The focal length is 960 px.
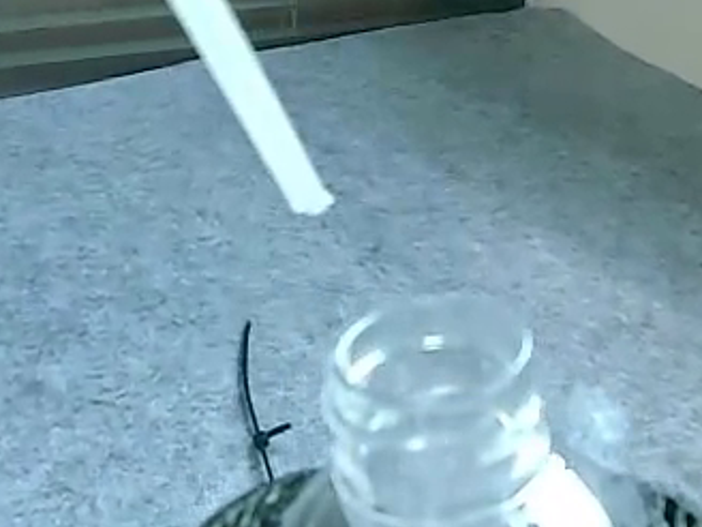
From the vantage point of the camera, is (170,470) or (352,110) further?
(352,110)

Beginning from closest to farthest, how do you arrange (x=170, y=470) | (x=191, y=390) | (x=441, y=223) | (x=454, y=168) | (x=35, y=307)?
1. (x=170, y=470)
2. (x=191, y=390)
3. (x=35, y=307)
4. (x=441, y=223)
5. (x=454, y=168)

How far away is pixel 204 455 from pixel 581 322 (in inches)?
6.55

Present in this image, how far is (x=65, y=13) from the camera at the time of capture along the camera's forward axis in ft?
2.273

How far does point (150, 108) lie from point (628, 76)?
12.43 inches

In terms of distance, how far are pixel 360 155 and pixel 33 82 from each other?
0.888 ft

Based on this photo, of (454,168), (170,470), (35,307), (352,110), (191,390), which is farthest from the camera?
(352,110)

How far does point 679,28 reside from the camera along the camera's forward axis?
25.52 inches

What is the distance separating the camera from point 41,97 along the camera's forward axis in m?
0.632

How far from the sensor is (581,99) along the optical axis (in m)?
0.624

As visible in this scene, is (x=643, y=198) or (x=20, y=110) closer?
(x=643, y=198)

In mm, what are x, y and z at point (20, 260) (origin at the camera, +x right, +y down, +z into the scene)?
(-149, -1, 472)

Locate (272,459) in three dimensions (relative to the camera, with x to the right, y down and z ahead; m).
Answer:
(-0.028, 0.070, 0.351)

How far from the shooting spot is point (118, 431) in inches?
14.49

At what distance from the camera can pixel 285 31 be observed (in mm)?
759

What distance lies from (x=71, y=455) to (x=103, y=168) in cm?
22.6

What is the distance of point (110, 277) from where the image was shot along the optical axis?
45.7 centimetres

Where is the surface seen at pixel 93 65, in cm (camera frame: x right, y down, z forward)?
(-17.6, -13.7, 71.6)

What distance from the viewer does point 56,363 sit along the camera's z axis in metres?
0.405

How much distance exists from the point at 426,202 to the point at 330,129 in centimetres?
10.5

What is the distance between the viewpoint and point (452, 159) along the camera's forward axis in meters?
0.550

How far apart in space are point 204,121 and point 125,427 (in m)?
0.272

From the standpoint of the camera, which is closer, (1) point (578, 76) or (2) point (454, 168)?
(2) point (454, 168)
